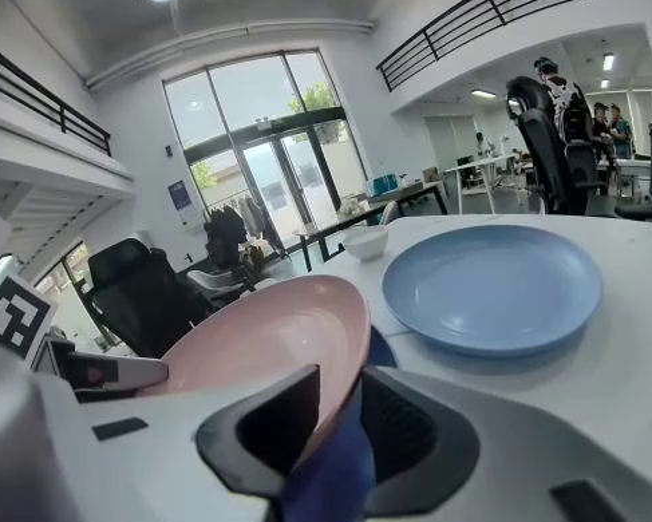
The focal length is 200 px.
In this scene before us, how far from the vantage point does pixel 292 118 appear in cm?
372.0

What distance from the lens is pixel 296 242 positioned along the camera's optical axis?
424.8 centimetres

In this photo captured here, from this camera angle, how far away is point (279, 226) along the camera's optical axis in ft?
13.338

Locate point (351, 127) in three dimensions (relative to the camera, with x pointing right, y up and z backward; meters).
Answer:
(0.547, 3.080, -4.182)

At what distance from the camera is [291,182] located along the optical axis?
4.006m

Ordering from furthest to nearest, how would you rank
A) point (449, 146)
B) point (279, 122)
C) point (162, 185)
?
point (449, 146), point (279, 122), point (162, 185)

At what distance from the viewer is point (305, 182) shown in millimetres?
4139

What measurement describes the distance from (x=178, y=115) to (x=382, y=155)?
4.348 m

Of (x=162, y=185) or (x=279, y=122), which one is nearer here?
(x=162, y=185)

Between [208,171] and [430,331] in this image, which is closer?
[430,331]

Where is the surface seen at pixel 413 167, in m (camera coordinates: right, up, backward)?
(2.203, 2.419, -4.680)

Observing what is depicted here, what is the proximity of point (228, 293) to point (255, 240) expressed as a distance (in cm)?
272.0

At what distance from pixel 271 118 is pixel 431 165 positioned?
13.840 ft

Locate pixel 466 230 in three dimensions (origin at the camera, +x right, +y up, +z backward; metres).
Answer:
(0.230, 0.052, -0.287)

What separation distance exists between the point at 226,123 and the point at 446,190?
504.1cm

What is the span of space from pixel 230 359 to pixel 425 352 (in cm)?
17.5

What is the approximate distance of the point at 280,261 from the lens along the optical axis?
3941 mm

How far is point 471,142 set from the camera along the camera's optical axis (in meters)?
5.251

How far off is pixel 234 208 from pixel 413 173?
4.265 metres

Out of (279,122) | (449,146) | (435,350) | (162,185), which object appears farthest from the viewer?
(449,146)

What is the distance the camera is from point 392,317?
0.743ft

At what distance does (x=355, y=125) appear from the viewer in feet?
13.198

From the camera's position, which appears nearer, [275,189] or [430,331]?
[430,331]
